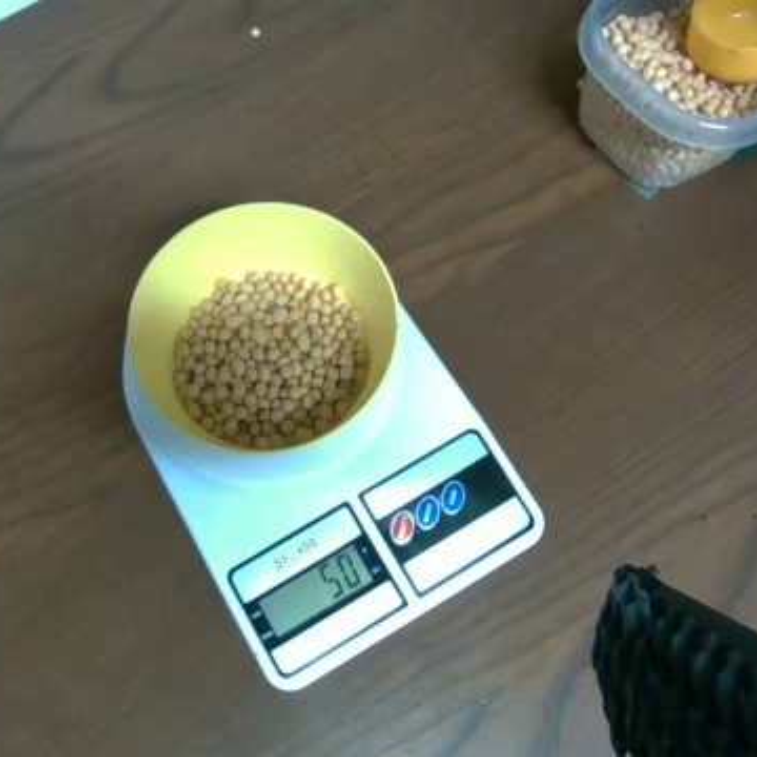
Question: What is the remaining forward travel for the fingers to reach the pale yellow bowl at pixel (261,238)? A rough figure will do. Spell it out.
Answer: Two hundred sixty millimetres

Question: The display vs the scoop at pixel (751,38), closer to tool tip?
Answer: The display

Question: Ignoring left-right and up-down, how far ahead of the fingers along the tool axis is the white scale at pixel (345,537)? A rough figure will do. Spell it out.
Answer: One hundred ninety millimetres

